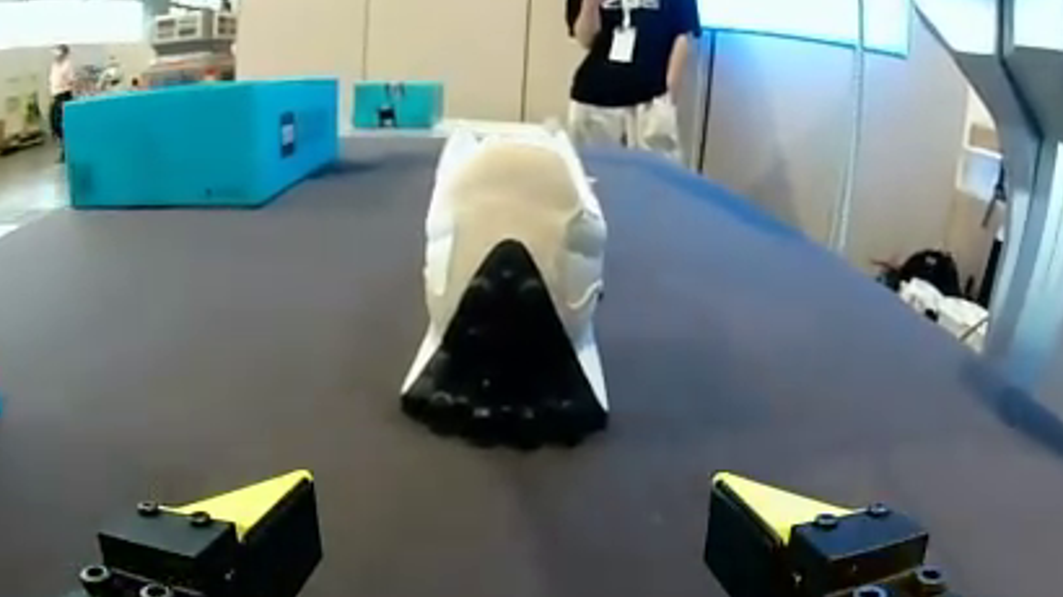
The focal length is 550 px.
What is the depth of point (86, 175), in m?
0.530
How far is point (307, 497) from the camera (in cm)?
10.8
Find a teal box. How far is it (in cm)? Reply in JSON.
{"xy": [385, 105], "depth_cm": 182.3}
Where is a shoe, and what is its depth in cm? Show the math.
Pixel: (506, 372)
Edge pixels: (505, 128), (505, 445)
Size in pixels = 445 - 128 = 317 px
Real size ~ 13.1 cm
Depth = focal length * real size / size in pixels = 550 * 13.1 / 317 = 22.7 cm
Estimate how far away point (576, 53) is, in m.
2.280
